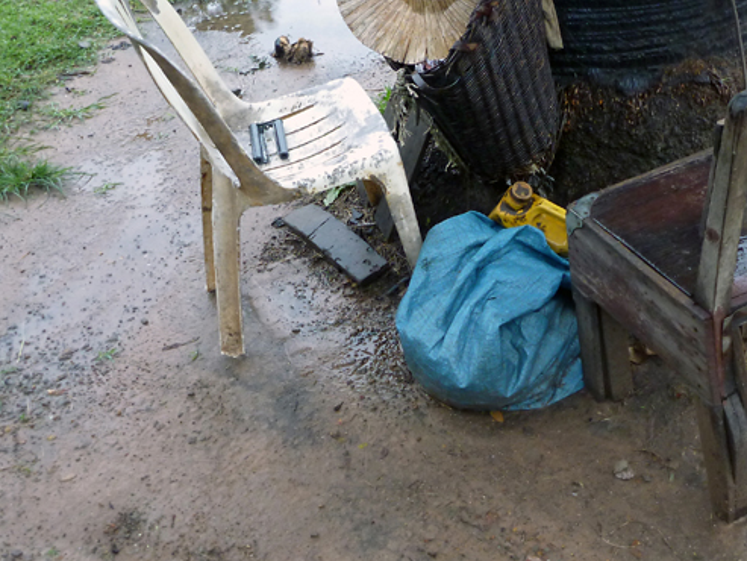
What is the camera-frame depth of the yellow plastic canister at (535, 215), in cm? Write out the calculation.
Opposite edges: (490, 212), (568, 251)
Real size across the line of sight ≈ 30.1 cm
Size in the image = √((568 − 490)² + (251 − 212)²) = 87 px
Focal length ≈ 900 px
Distance from the camera = focal length × real size / size in the image = 900 × 30.1 / 87 = 311.4 cm
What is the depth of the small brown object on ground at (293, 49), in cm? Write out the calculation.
Opposite edges: (274, 49), (312, 49)
Real size across the line of sight ≈ 22.7 cm
Size in the image = 312 − 274 = 38 px
Distance from the camera = focal length × real size / size in the image = 900 × 22.7 / 38 = 537.6 cm
